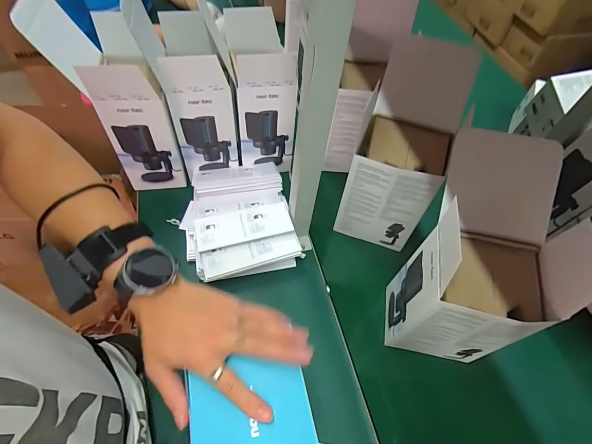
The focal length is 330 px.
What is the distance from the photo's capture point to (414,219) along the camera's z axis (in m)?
0.61

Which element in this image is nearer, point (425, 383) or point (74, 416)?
point (74, 416)

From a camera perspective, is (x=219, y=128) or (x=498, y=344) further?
(x=219, y=128)

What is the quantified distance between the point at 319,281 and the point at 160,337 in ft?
1.25

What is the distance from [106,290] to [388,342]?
0.77 m

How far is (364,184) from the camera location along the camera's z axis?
57.7 centimetres

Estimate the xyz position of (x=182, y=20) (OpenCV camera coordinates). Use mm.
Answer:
(-198, -352, 572)

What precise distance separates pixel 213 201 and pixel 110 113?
24.2 cm

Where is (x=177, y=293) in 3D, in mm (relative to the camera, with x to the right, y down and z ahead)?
(-122, 73, 335)

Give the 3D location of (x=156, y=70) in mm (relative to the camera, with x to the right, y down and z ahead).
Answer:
(-227, -245, 528)

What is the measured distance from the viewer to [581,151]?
606 millimetres

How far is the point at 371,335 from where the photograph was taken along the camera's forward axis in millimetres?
739

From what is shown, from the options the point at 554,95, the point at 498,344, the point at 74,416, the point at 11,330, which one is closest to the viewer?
the point at 11,330

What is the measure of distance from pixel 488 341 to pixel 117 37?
79.2 cm

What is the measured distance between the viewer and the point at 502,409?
0.66 meters

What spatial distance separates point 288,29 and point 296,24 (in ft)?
0.14

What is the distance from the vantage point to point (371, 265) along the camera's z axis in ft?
2.39

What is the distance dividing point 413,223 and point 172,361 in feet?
1.57

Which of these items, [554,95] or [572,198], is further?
[554,95]

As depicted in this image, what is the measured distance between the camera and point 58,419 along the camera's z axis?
0.29m

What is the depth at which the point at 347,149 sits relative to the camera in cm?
75.0

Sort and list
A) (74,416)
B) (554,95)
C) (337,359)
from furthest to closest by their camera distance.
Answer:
(554,95)
(337,359)
(74,416)

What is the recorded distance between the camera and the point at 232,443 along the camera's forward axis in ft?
0.97
